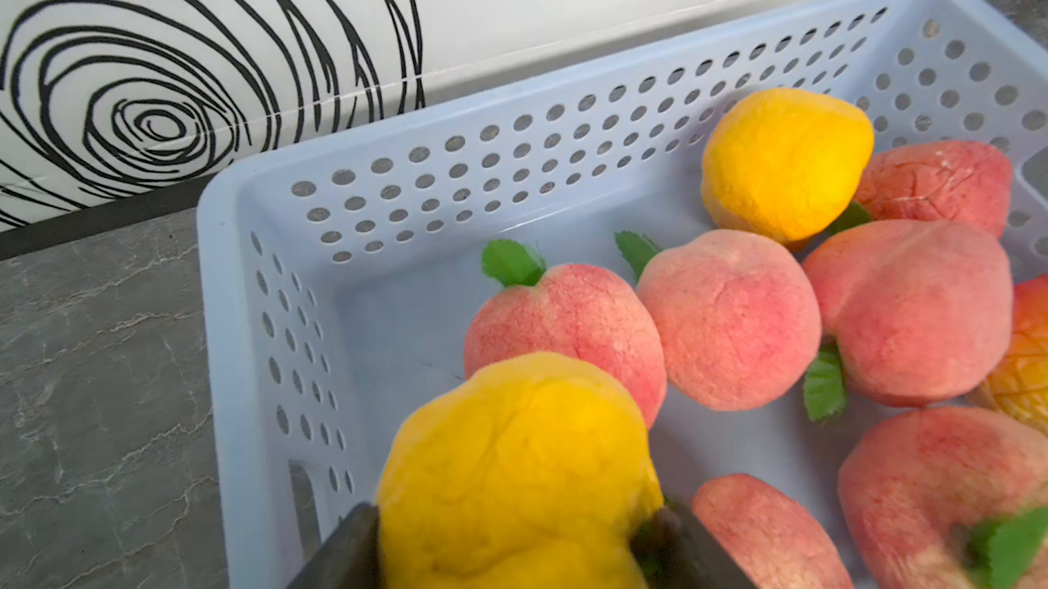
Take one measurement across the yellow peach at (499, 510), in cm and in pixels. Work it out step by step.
Actual size ≈ 4.9 cm
Opposite edges: (379, 511), (657, 510)
Apparent size = √((657 - 379)² + (511 - 510)²) = 278 px
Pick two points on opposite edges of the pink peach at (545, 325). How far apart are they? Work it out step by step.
Actual size ≈ 6.5 cm
Opposite edges: (481, 308), (664, 358)
Apparent size = √((664 - 481)² + (358 - 308)²) = 190 px
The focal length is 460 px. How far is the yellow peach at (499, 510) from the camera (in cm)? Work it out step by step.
Distance from the camera = focal length · actual size / apparent size = 460 · 4.9 / 278 = 8.1 cm
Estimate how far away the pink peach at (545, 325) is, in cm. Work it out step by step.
Distance from the camera = focal length · actual size / apparent size = 460 · 6.5 / 190 = 15.7 cm
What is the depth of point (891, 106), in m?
0.25
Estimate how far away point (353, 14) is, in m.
0.25
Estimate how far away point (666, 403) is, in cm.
20.8
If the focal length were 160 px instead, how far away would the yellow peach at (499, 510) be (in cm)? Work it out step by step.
Distance from the camera = focal length · actual size / apparent size = 160 · 4.9 / 278 = 2.8 cm
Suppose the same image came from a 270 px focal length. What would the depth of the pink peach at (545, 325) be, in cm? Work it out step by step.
Distance from the camera = focal length · actual size / apparent size = 270 · 6.5 / 190 = 9.2 cm
